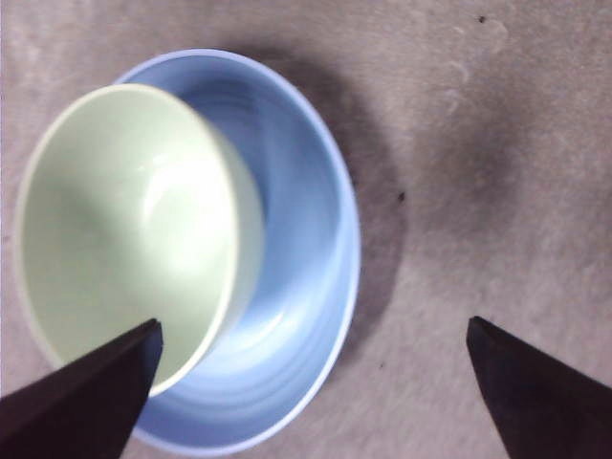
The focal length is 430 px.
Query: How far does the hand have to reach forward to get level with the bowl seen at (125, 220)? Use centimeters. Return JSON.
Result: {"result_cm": 13.6}
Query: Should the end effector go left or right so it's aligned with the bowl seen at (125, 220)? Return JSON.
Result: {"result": "left"}
